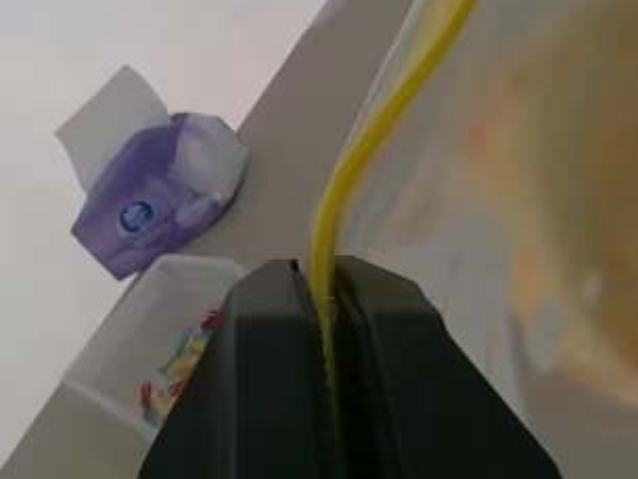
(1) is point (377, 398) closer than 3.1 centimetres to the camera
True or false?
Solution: False
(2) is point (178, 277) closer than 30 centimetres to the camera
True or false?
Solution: False
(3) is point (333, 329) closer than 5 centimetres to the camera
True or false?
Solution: False
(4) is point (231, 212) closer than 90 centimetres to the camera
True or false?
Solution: True
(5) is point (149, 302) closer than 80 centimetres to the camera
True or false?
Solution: True
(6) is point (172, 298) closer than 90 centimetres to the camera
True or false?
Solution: True
